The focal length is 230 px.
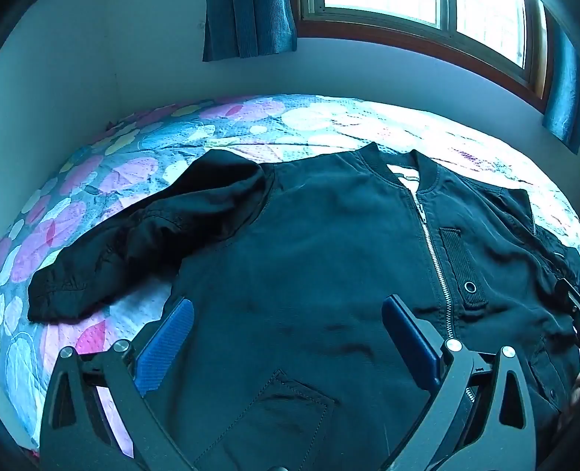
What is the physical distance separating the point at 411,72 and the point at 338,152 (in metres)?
0.594

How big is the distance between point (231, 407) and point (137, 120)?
35.00 inches

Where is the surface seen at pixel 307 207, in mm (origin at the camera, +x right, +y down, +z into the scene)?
(20, -32, 261)

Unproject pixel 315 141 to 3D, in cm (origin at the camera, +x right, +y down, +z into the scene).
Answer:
(4.9, -17.5, 39.8)

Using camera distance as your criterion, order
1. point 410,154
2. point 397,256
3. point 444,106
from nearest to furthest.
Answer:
point 397,256 < point 410,154 < point 444,106

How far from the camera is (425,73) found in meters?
0.545

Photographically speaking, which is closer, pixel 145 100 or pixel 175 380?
pixel 175 380

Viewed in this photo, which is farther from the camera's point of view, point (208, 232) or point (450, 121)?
point (450, 121)

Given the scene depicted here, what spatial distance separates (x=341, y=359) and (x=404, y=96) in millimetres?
839

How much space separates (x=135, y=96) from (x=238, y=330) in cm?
113.0

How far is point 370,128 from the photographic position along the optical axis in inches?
16.86

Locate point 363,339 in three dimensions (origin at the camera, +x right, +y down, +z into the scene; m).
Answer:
(0.058, 0.081, 0.159)

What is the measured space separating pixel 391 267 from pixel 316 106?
0.457m

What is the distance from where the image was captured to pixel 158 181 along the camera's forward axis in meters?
0.328

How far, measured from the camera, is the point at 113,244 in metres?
0.191

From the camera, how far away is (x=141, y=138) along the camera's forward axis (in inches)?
18.37

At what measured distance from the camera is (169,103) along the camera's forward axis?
2.469ft

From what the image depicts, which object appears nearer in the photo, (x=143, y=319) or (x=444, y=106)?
(x=143, y=319)

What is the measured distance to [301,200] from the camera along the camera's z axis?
0.268 metres

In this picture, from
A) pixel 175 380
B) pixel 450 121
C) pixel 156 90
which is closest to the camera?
pixel 175 380

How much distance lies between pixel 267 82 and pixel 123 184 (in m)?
0.616

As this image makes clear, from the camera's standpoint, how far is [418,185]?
302 millimetres

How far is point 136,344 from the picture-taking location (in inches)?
2.65
